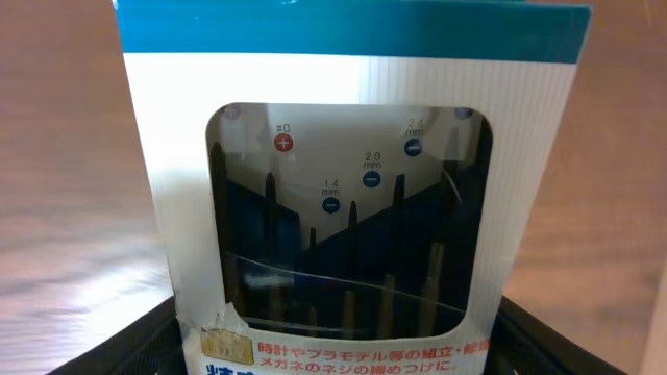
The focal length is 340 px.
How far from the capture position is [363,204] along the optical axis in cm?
7.9

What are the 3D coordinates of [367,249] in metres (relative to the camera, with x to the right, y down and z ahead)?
(0.009, 0.015, 0.078)

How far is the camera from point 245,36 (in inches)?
2.17

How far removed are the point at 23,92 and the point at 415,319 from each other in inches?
9.02

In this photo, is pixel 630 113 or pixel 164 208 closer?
pixel 164 208

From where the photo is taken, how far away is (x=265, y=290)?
0.07m

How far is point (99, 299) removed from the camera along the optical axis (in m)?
0.20

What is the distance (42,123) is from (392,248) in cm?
21.1

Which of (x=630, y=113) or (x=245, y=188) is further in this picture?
(x=630, y=113)

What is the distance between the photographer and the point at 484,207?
6.7 centimetres

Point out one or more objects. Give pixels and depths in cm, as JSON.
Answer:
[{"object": "screwdriver box", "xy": [353, 77], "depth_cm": 5.7}]

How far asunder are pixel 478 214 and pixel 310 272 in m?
0.04

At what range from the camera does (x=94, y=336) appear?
0.21 m

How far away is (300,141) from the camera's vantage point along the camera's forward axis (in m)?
0.07

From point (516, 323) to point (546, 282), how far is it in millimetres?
216

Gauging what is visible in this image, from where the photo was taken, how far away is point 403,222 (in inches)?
3.03

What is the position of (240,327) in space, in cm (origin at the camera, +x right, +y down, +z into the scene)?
(-2.0, 3.1, 7.4)

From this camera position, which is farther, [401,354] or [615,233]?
[615,233]
